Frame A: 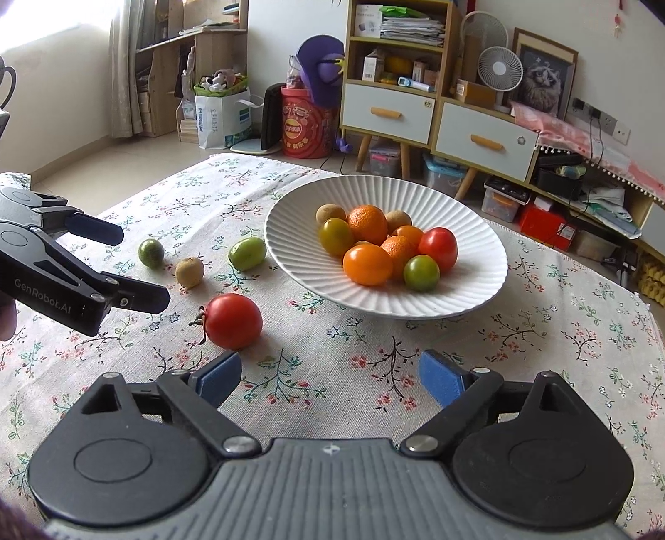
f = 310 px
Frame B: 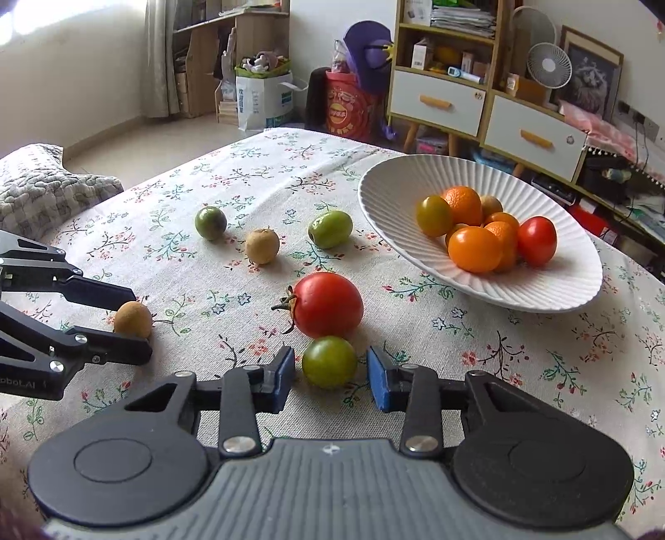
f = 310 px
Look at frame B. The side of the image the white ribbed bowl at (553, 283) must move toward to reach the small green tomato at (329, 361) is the left.
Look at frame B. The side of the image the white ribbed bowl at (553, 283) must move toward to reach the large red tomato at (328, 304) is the left.
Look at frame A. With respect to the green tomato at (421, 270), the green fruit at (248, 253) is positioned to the left in the frame.
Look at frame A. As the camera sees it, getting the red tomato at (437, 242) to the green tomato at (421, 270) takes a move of 1.8 cm to the left, 2.3 cm down and 1.2 cm back.
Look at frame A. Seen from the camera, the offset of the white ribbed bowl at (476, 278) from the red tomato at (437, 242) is 3.2 cm to the right, 2.8 cm down and 0.5 cm back.
